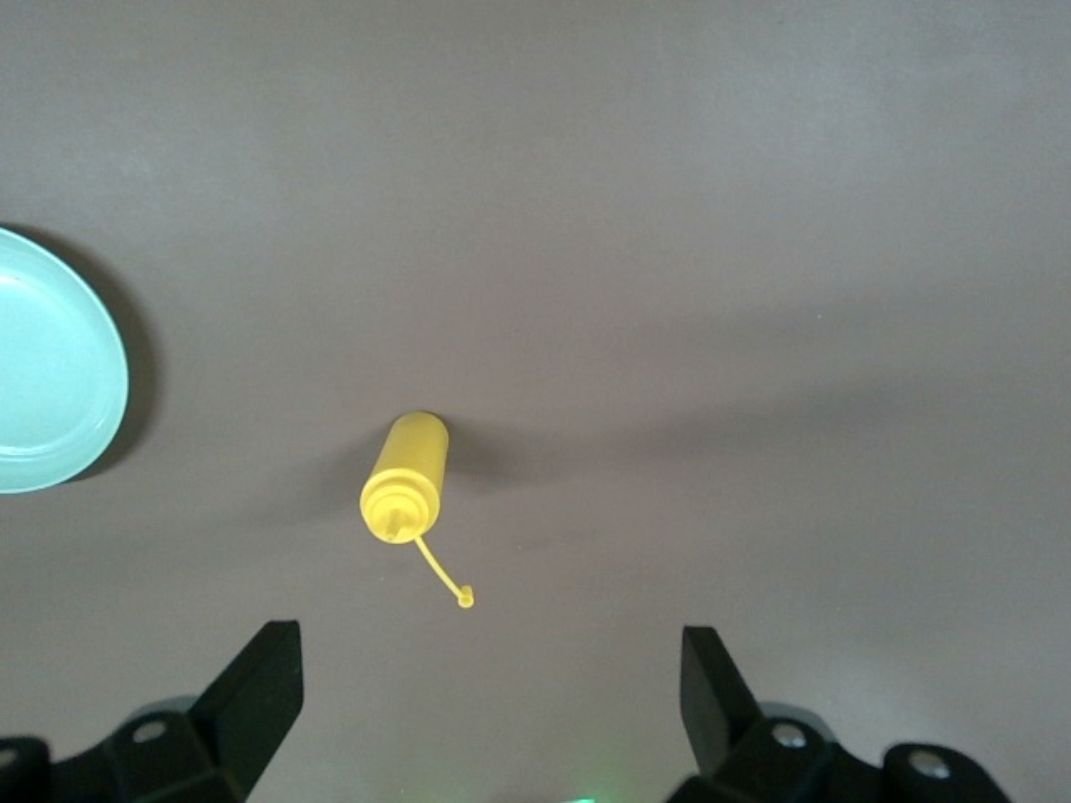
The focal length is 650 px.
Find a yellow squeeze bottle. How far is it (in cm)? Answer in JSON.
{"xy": [409, 477], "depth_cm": 40.3}
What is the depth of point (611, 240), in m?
0.49
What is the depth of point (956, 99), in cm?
49.1
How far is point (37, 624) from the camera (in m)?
0.54
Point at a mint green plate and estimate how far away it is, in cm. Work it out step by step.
Location: (49, 385)
Edges: (65, 261), (65, 482)
Size in the image = 482 - 261 = 221 px
Real size ≈ 16.4 cm
Distance from the camera = focal length · real size / size in the image = 650 · 16.4 / 221 = 48.2 cm
